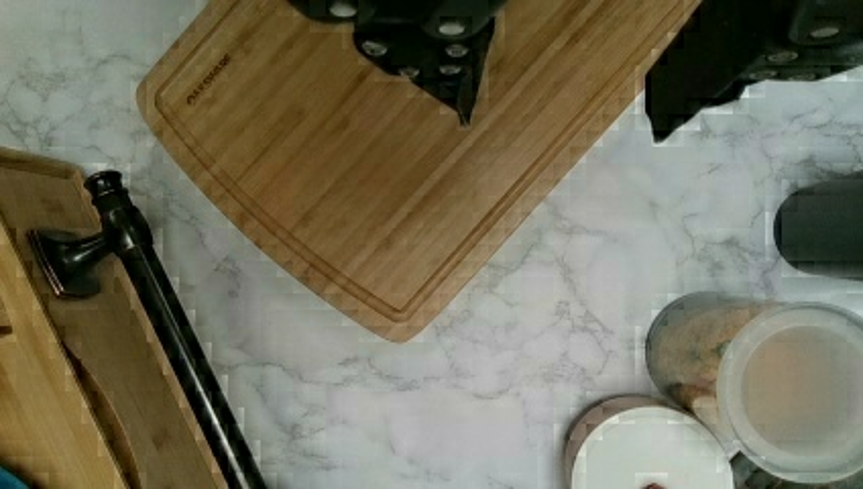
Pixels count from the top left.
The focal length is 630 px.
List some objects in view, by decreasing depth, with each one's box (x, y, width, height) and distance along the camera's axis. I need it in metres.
wooden cutting board: [138, 0, 558, 342]; 0.490 m
black cylindrical object: [773, 173, 90, 106]; 0.455 m
white round lid jar: [572, 405, 161, 84]; 0.438 m
black cylindrical object: [85, 171, 182, 318]; 0.418 m
wooden cutting board: [0, 149, 226, 340]; 0.391 m
clear plastic container: [647, 293, 216, 190]; 0.361 m

